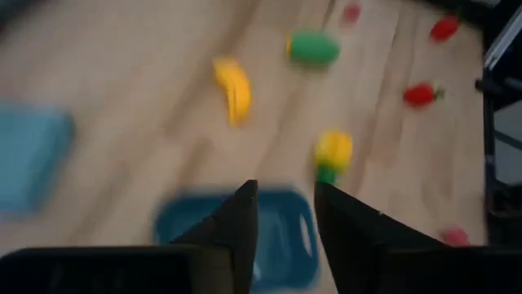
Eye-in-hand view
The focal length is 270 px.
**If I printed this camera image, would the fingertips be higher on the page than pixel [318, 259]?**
Yep.

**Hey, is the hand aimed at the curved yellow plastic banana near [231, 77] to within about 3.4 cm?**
nope

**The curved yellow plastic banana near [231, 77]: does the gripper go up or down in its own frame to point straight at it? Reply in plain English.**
It's up.

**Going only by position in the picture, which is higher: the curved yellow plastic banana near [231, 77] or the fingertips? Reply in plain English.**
The curved yellow plastic banana near [231, 77] is higher in the picture.

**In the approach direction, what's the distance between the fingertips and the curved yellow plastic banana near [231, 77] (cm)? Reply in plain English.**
That'd be 27.4 cm.

